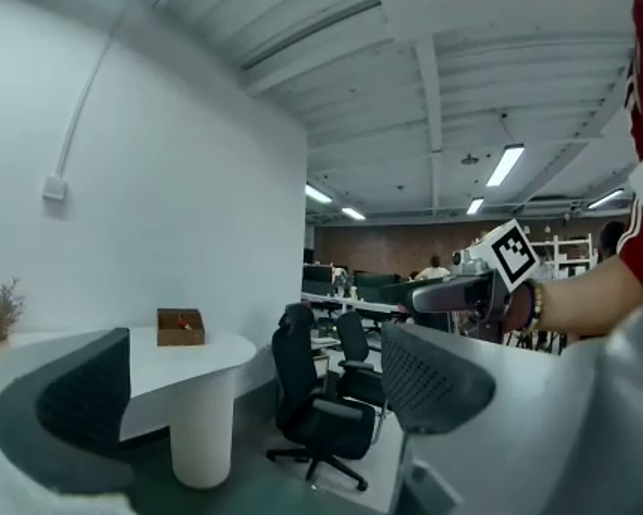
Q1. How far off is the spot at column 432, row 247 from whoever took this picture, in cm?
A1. About 553.1cm

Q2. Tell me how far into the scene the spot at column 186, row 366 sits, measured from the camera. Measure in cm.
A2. About 68.2cm

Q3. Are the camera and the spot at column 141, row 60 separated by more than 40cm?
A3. Yes

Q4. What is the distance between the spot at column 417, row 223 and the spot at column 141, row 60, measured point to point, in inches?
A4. About 232.1in

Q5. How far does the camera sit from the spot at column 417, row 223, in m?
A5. About 5.545m

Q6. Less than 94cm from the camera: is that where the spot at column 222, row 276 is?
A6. No

